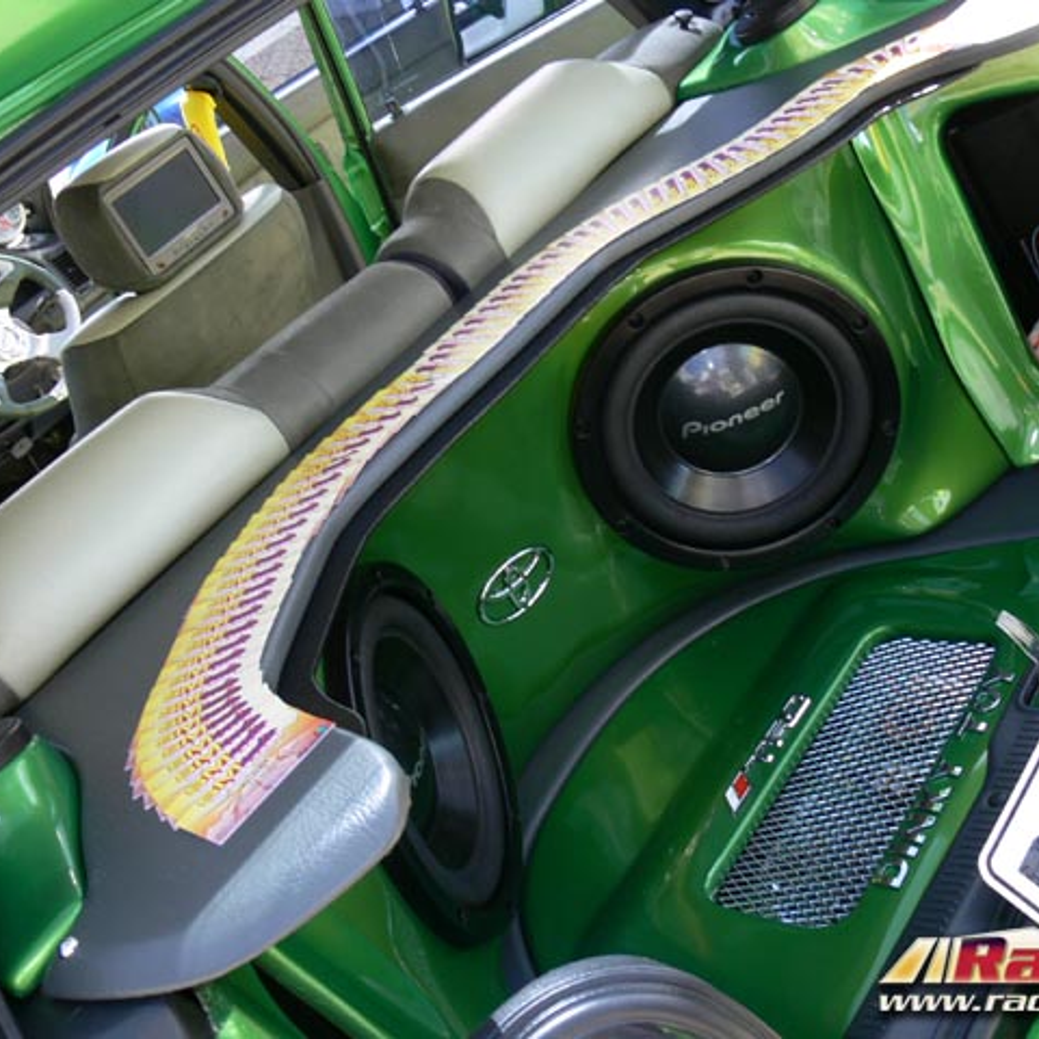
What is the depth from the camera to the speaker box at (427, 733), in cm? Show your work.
Edge pixels: (367, 571), (488, 938)
Real span across the line of sight: about 31.7 cm
Span in pixels = sqrt((488 - 367)^2 + (938 - 571)^2) = 386 px
Focal length: about 1400 px
Depth = focal length * real span / span in pixels = 1400 * 31.7 / 386 = 115.0 cm
